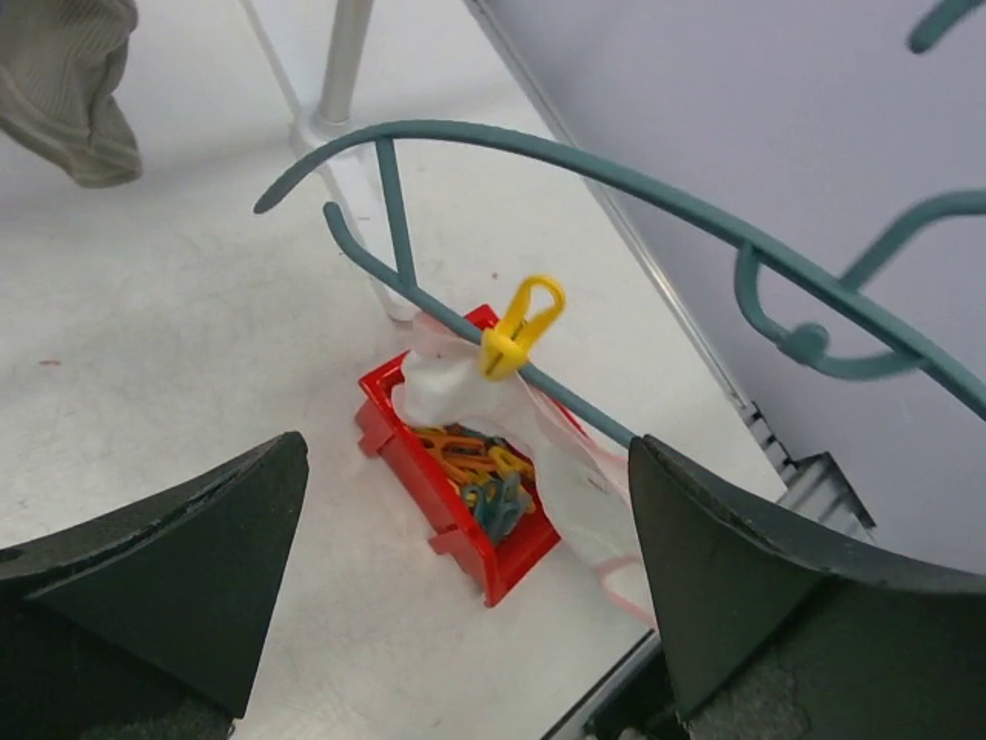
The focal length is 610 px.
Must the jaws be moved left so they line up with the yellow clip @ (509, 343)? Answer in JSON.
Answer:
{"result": false}
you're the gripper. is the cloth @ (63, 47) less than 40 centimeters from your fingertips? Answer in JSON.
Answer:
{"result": true}
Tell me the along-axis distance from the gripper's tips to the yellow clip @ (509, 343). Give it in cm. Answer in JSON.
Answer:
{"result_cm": 6.9}
